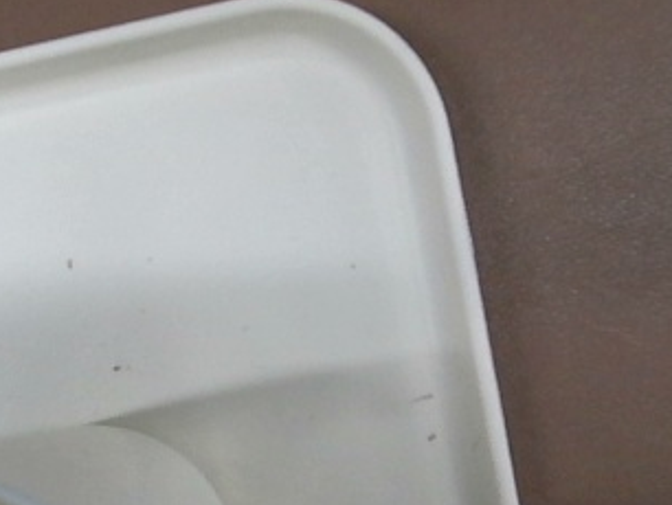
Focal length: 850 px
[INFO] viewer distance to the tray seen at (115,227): 18.0 centimetres.
